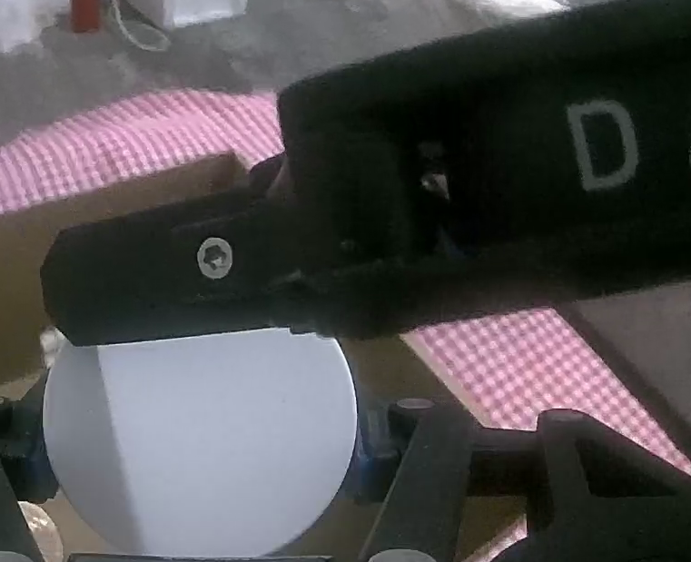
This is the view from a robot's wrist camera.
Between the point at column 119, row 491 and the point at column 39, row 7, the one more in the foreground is the point at column 119, row 491.
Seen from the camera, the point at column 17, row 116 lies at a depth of 121 cm.
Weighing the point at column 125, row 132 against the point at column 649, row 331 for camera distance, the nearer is the point at column 125, row 132.
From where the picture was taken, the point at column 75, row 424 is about 9 cm away.
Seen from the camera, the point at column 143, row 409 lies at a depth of 9 cm.
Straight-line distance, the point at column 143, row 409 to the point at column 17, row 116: 132 cm.
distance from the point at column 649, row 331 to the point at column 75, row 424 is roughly 63 cm
